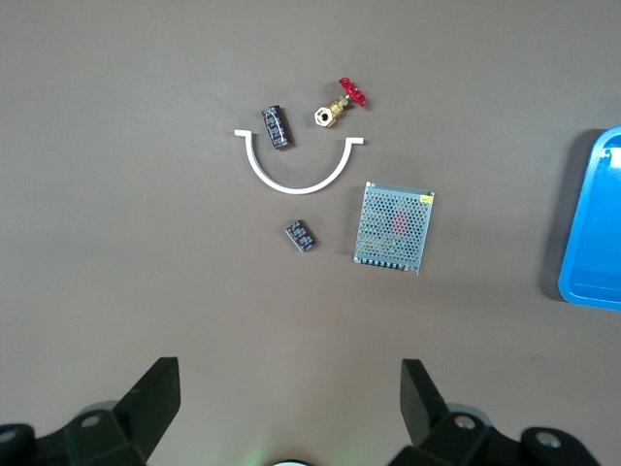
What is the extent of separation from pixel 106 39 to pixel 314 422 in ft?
2.418

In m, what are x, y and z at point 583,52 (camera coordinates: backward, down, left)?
(-0.530, -0.262, -0.384)

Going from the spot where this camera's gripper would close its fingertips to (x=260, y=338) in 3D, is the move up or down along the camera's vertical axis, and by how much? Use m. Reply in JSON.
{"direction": "down", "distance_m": 0.116}

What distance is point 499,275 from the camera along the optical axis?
23.62 inches

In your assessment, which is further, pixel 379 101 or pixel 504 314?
pixel 504 314

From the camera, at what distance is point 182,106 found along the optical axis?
600mm

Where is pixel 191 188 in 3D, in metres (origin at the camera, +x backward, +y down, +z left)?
(-0.624, -0.080, 0.203)

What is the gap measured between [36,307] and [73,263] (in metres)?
0.121

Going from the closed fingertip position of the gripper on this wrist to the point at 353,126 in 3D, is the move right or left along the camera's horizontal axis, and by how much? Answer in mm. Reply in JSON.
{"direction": "right", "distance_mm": 72}

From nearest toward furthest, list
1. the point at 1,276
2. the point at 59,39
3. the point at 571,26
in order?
1. the point at 571,26
2. the point at 59,39
3. the point at 1,276

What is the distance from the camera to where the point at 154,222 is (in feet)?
2.104

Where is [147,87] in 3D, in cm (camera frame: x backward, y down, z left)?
(-60.0, -24.0, 26.6)

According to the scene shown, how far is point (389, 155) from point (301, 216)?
0.553 ft

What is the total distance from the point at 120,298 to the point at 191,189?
0.243 m

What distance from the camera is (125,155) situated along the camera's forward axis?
0.625m

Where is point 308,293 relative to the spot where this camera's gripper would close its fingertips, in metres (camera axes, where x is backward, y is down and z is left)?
(-0.473, 0.033, -0.001)

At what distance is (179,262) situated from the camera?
2.131 feet

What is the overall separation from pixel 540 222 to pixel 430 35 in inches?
12.97

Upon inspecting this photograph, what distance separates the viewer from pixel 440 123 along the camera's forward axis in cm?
56.7

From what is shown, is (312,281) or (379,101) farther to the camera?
(312,281)

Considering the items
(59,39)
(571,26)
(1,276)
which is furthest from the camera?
(1,276)

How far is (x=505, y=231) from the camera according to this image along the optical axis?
1.925 ft

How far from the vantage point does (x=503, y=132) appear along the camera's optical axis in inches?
22.06

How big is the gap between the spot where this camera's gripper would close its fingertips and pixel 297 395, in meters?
0.557

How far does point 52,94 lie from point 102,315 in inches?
15.23

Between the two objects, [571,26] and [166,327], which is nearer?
[571,26]

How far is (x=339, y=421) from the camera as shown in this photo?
0.676m
